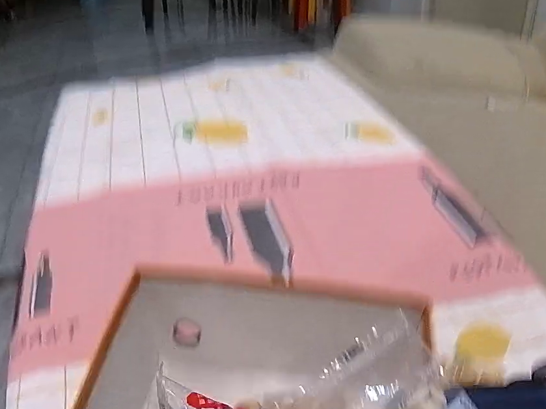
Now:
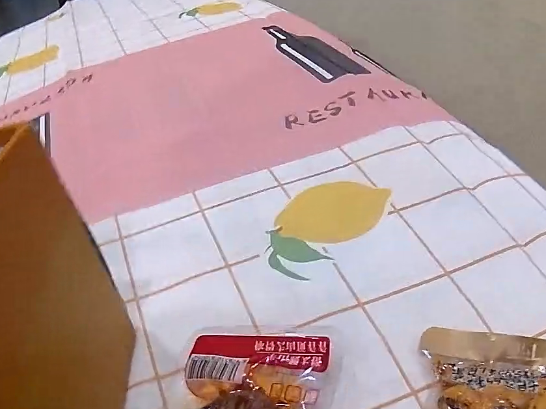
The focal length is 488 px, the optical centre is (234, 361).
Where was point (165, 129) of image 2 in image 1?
[376, 255]
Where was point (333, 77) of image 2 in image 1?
[473, 239]
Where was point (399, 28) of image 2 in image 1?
[507, 192]
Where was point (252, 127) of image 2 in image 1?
[432, 270]
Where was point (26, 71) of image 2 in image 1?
[223, 145]
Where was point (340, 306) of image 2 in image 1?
hidden
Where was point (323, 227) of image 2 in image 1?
[480, 351]
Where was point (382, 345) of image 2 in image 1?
out of view
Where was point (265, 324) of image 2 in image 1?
hidden
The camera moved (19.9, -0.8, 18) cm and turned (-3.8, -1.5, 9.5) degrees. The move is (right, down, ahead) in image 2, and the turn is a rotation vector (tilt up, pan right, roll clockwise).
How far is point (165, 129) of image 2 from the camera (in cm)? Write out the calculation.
In image 1: (376, 255)
Lens distortion: too large to triangulate
Depth ≈ 32.8 cm
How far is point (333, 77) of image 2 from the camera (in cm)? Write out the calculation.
In image 1: (473, 239)
Lens distortion: too large to triangulate
Depth ≈ 33.0 cm
